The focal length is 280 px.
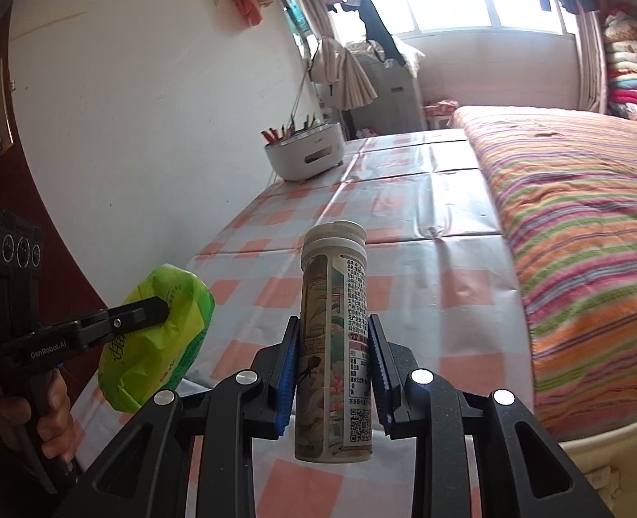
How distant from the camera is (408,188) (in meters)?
0.491

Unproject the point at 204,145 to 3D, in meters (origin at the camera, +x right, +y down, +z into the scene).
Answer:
(-0.374, -0.366, 0.787)

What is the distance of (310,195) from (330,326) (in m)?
0.533

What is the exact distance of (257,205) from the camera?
677 millimetres

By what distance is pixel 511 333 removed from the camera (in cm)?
19.3

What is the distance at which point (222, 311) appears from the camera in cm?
35.8

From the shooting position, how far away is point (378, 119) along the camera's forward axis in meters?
1.891

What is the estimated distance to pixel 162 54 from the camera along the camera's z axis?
22.49 inches

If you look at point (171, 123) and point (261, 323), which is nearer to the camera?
point (261, 323)

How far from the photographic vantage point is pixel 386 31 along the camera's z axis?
4.181 ft

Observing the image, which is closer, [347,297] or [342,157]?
[347,297]

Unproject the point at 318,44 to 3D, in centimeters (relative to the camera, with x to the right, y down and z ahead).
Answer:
(-1.6, -130.9, 130.9)

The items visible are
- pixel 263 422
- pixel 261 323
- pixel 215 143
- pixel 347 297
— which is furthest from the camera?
pixel 215 143

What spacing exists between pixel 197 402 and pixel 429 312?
0.757 ft

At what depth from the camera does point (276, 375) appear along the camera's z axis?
8.5cm

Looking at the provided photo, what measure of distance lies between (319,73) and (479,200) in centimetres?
146.2

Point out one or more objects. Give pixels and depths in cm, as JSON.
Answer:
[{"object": "printed tube", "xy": [334, 346], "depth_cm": 10.0}]

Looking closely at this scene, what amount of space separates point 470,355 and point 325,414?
170 mm
